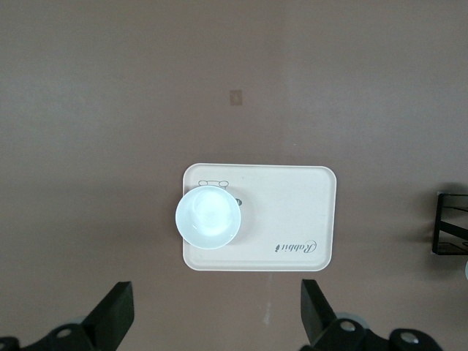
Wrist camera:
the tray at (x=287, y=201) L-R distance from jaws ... right: 11.2 cm
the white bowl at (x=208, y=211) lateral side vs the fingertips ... left
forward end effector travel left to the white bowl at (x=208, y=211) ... 39.1 cm
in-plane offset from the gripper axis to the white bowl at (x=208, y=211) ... left: 4.4 cm, down: 3.7 cm
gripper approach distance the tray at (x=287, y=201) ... 41.1 cm
